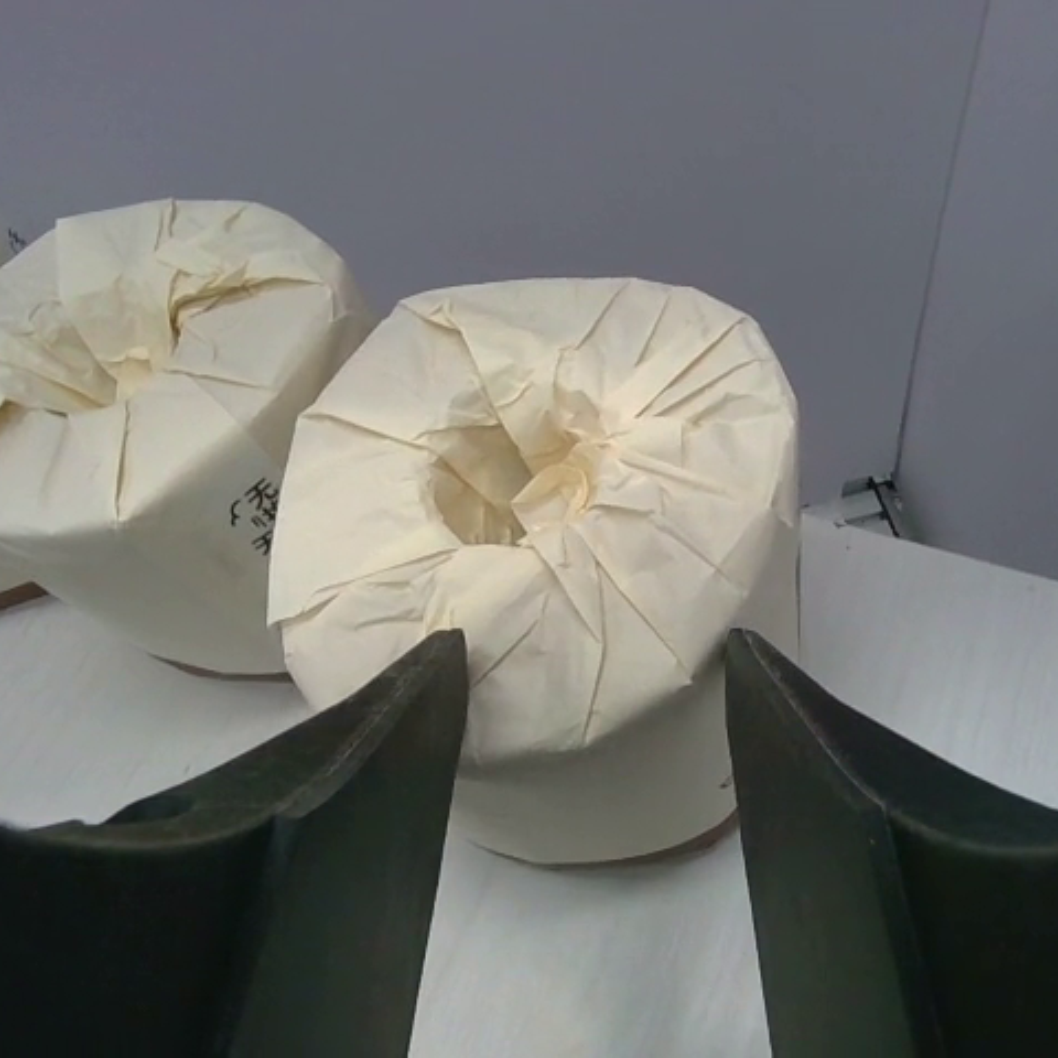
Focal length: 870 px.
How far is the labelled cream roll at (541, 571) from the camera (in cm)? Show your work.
Physical size ≈ 9.7 cm
Edges: (272, 571), (794, 571)
Size in pixels = 794 − 272 = 522 px
Depth = focal length × physical size / size in pixels = 870 × 9.7 / 522 = 16.2 cm
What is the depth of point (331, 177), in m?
0.413
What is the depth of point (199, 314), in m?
0.207
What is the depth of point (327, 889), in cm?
7.4
